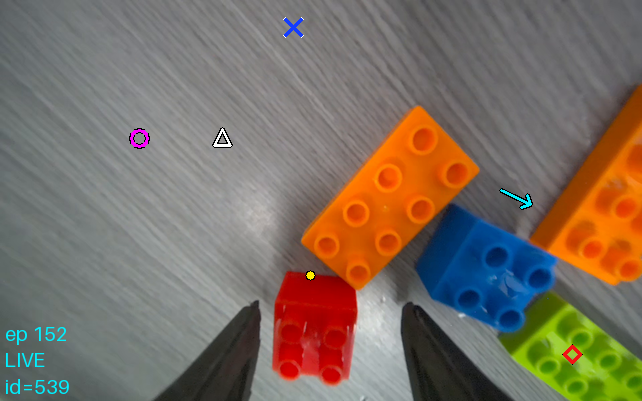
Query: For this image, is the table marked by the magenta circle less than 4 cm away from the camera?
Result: no
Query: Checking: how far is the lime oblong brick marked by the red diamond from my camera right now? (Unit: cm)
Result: I'd estimate 9.2 cm.
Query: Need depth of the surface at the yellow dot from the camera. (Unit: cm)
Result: 9.8 cm or so.
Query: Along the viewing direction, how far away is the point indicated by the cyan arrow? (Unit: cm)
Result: It's roughly 8.9 cm from the lens.
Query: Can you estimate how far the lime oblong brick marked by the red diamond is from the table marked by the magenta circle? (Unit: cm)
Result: I get 19.3 cm.
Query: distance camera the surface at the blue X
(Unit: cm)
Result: 7.8 cm or so.
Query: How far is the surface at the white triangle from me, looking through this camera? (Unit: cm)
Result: It's 8.7 cm away.
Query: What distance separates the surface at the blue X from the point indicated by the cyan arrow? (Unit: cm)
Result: The distance is about 11.0 cm.
